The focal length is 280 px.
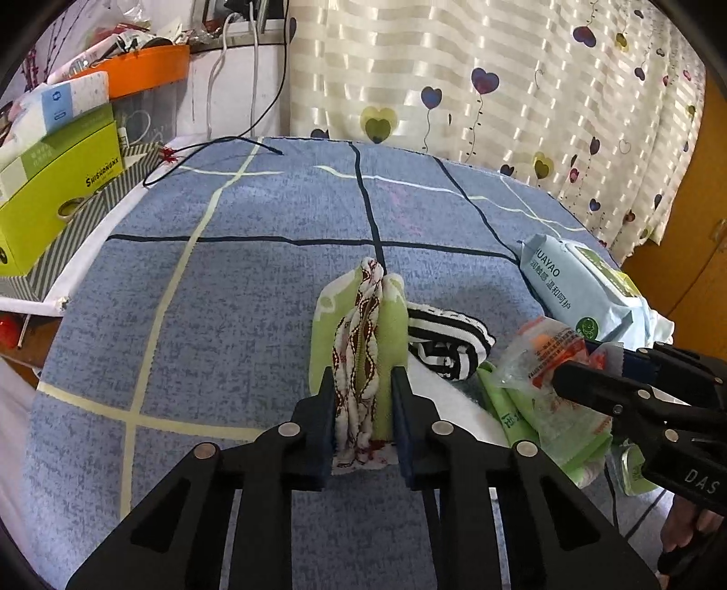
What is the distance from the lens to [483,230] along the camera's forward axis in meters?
0.31

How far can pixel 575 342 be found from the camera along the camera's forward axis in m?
0.11

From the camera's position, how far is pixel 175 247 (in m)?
0.20

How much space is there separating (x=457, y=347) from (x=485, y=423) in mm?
45

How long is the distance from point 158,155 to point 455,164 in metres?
0.53

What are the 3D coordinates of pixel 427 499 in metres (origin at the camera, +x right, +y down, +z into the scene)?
(0.034, 0.100, 0.116)

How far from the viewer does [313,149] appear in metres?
0.38

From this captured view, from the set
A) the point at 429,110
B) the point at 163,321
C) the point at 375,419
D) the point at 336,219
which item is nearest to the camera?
the point at 375,419

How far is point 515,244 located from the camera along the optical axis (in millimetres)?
303

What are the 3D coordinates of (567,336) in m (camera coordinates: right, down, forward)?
(0.105, 0.016, 0.113)

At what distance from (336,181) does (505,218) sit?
24.7 cm

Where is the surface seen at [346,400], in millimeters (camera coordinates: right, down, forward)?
(-5, 36, 100)

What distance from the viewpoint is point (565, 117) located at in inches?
17.12

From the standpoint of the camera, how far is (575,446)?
0.10m

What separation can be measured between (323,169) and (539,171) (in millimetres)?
613

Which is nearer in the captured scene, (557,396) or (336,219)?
(557,396)

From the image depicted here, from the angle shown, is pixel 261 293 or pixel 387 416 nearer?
pixel 387 416

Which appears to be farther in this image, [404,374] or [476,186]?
[476,186]

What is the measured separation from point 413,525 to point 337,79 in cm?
58.3

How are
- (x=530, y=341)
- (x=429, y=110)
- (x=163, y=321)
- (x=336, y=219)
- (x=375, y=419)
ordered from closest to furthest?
(x=375, y=419) < (x=530, y=341) < (x=163, y=321) < (x=336, y=219) < (x=429, y=110)

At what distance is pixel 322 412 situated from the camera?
0.289ft

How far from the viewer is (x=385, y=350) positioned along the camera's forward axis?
0.400 feet

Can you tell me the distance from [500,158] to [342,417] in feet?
2.24
